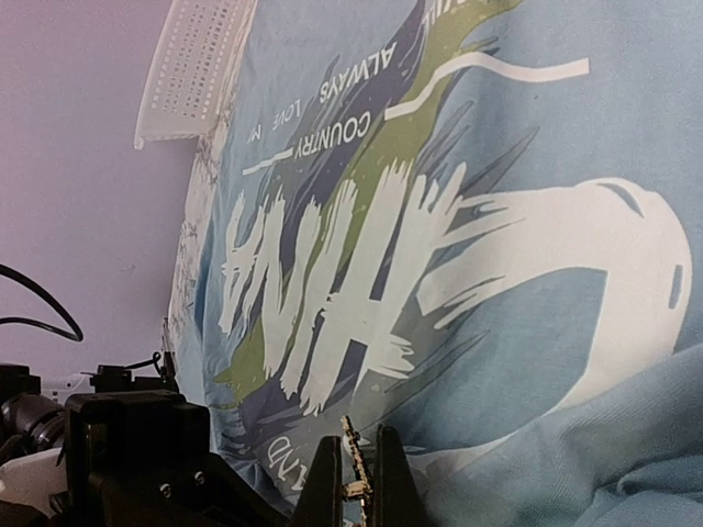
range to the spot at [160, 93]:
16.2 inches
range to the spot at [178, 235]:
28.1 inches
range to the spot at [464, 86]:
4.2 inches
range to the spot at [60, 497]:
4.2 inches
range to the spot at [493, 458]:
3.2 inches
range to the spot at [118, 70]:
22.3 inches
